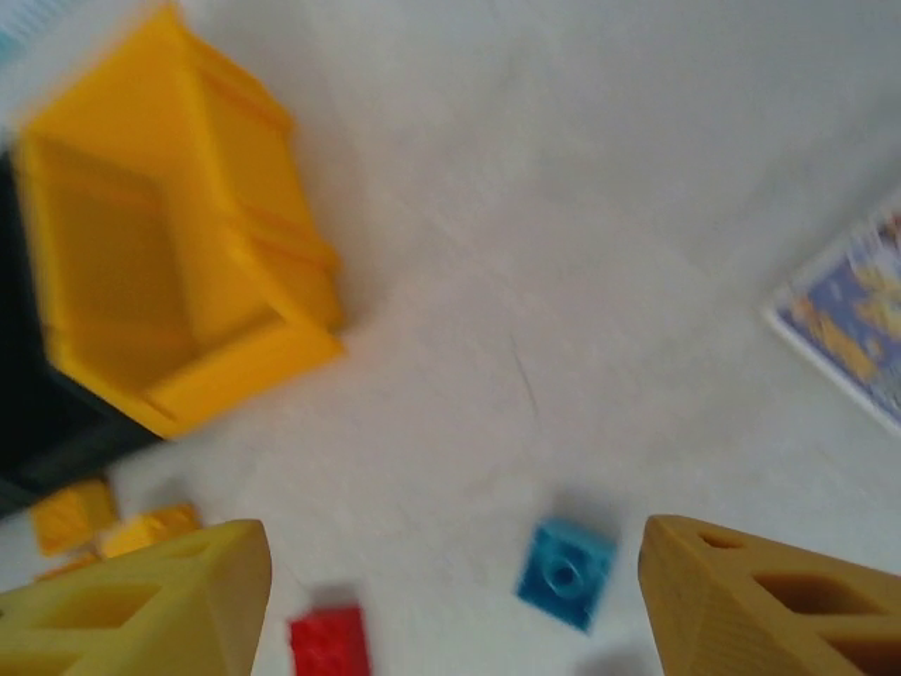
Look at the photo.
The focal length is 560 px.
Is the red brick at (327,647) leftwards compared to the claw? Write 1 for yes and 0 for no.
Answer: 1
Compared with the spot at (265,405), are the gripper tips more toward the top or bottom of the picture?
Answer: Bottom.
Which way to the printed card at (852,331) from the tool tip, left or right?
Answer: Right.
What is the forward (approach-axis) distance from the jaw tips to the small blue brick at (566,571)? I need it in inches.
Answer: Roughly 3.4 inches.
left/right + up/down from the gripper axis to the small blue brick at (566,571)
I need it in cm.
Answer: 4.6 centimeters to the right, 10.3 centimeters down.
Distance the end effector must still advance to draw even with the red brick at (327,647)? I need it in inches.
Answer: Roughly 3.9 inches.
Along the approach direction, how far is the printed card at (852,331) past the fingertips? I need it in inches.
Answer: Roughly 3.9 inches.
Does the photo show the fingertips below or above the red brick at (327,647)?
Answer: Above.
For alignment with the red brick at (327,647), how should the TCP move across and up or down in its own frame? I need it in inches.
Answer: 2.2 inches to the left, 6.6 inches down.
